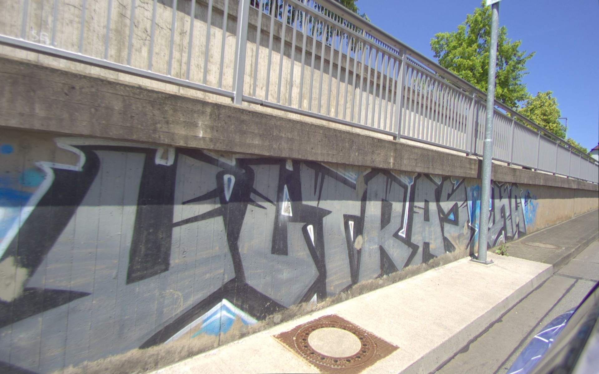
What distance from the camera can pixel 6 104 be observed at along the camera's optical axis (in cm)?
156

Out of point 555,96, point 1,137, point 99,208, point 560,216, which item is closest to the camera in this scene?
point 1,137

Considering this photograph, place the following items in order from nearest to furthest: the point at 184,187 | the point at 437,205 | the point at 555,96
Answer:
the point at 184,187 → the point at 437,205 → the point at 555,96

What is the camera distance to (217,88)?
95.9 inches

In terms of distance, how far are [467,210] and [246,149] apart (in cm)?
465

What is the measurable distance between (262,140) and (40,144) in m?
1.43

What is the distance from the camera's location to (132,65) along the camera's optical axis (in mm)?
2051

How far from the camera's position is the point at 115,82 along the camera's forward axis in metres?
1.86

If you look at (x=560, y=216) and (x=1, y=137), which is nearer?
(x=1, y=137)

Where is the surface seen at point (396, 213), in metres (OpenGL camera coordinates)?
(1.33, -0.38, -4.09)

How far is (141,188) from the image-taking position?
2055 mm

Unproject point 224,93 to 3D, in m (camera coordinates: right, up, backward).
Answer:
(-0.57, 0.70, -2.49)

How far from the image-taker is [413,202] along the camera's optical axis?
435 centimetres

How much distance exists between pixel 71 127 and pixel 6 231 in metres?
0.62

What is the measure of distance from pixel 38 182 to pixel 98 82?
64 cm

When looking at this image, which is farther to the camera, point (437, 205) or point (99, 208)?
point (437, 205)

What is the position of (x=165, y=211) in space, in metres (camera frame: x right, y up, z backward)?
(-0.90, -0.18, -2.14)

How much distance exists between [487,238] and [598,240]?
15.3 ft

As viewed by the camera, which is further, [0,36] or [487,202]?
[487,202]

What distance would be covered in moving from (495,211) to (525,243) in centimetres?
130

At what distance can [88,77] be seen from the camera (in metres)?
1.75

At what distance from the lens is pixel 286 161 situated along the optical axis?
2838 millimetres

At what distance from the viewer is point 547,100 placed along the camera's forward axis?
2955 centimetres
